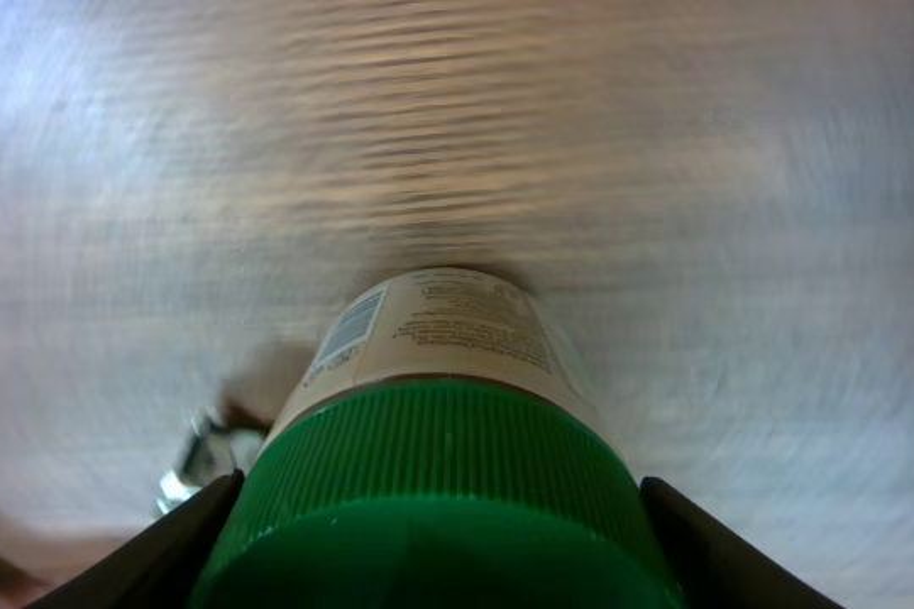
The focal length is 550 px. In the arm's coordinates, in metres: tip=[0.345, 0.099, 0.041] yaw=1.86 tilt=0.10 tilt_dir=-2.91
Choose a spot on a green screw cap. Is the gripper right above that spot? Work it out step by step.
Green screw cap: at (432, 491)
Where the gripper would land: (441, 367)
Offset right in the image ~ -0.001 m
Offset up in the image ~ 0.027 m, ignoring height (the point only appears below the landing spot because of the viewpoint)
Image right, in the arm's axes = (cos(yaw), sin(yaw)) = (cos(1.86), sin(1.86)) = (-0.285, 0.958)
Image up, in the arm's axes = (-sin(yaw), cos(yaw)) = (-0.958, -0.285)
Move = offset right * image right + offset up * image up = -0.001 * (-0.285, 0.958) + 0.027 * (-0.958, -0.285) = (-0.026, -0.009) m
New position = tip + move = (0.345, 0.099) + (-0.026, -0.009) = (0.319, 0.090) m
Length of the move = sqrt((-0.026)**2 + (-0.009)**2) = 0.028 m
Lined up (within 0.02 m)? 0.028 >= 0.02, so no
